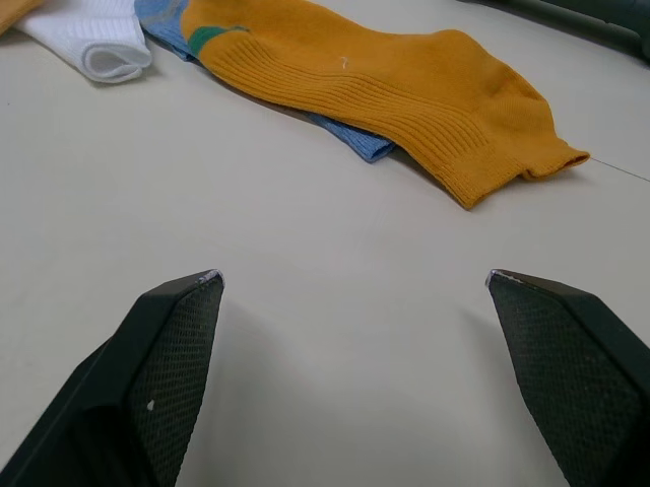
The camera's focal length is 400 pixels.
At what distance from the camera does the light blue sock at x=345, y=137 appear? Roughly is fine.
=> roughly 18 centimeters
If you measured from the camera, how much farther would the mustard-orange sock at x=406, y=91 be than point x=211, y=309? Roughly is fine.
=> roughly 9 centimeters
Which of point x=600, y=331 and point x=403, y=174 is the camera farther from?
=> point x=403, y=174
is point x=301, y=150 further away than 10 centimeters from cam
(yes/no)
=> yes
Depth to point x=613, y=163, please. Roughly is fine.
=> roughly 19 centimeters
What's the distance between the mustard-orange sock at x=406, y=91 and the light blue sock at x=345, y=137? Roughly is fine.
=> roughly 4 centimeters
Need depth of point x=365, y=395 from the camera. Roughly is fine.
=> roughly 10 centimeters
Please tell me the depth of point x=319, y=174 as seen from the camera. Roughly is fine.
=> roughly 17 centimeters
